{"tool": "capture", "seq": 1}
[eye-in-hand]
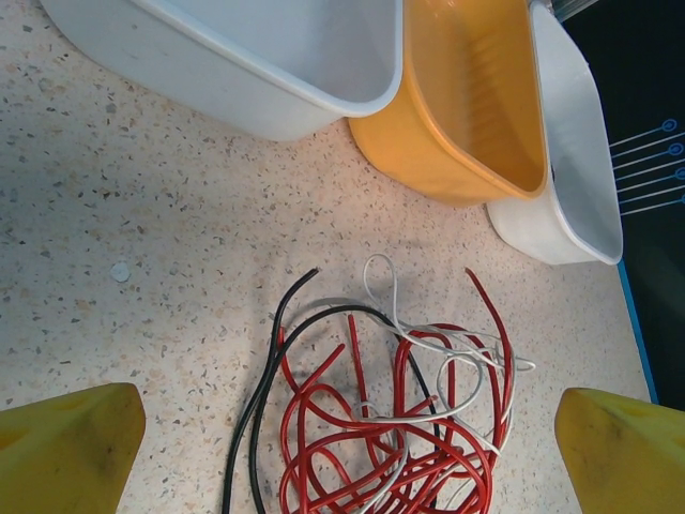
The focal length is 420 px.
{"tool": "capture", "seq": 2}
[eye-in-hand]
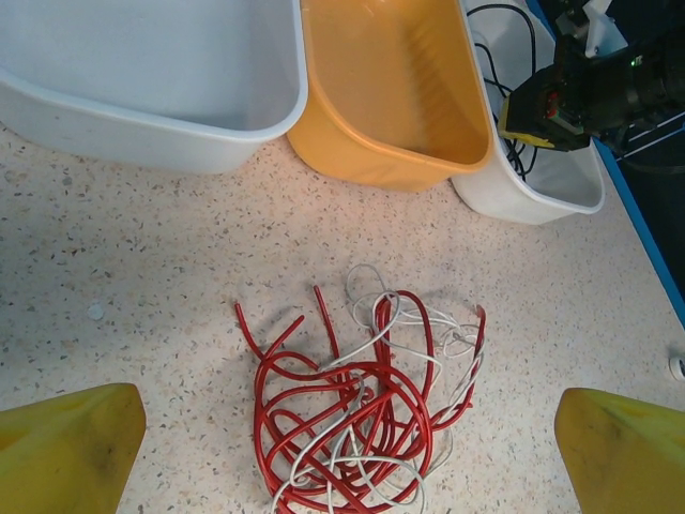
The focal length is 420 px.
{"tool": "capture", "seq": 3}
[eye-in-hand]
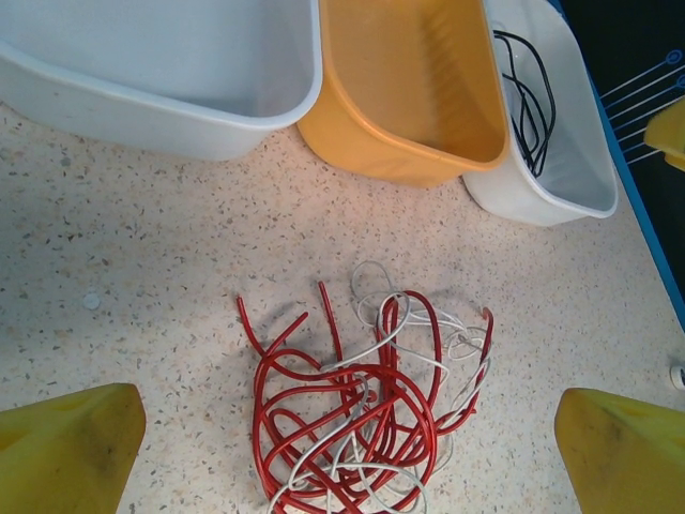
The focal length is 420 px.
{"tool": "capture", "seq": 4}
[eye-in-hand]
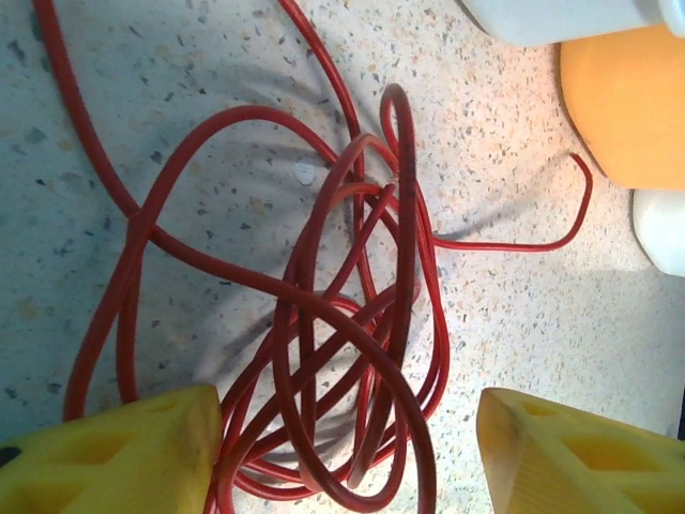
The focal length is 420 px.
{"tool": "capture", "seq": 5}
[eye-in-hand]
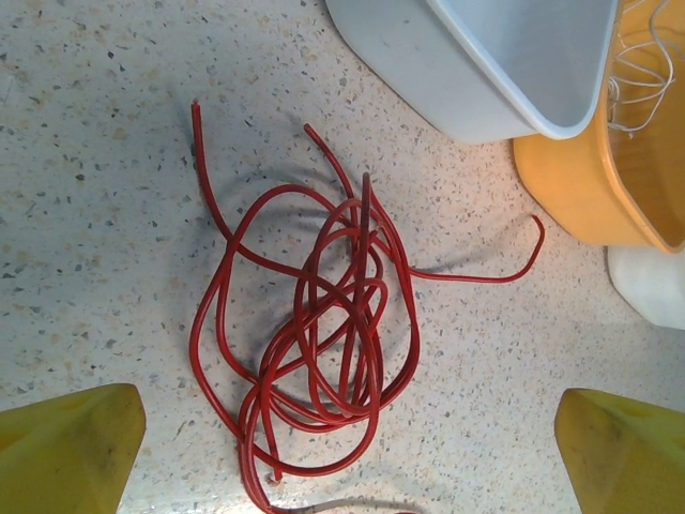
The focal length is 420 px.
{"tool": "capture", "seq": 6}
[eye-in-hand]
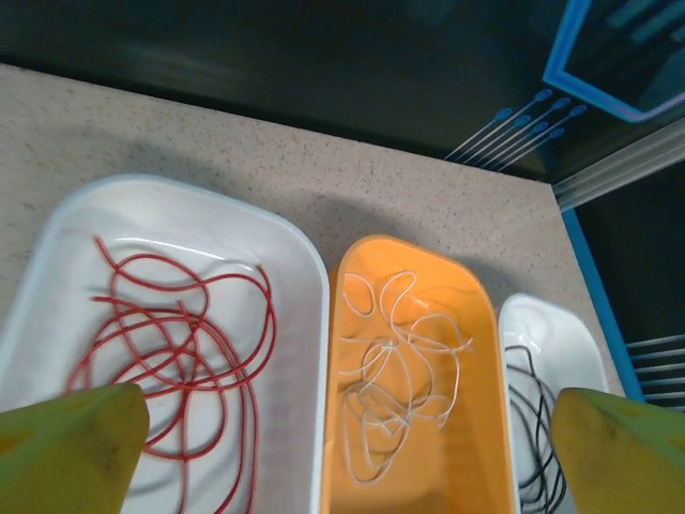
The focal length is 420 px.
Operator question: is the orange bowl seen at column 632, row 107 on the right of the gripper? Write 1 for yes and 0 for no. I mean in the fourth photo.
1
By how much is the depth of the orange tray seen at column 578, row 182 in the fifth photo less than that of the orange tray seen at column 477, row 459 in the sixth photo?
7.8 cm
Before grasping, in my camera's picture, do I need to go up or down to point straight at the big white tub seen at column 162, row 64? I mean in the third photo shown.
Up
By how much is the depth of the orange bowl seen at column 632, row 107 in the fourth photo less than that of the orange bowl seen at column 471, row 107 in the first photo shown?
18.1 cm
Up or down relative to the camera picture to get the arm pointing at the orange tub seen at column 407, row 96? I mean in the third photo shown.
Up
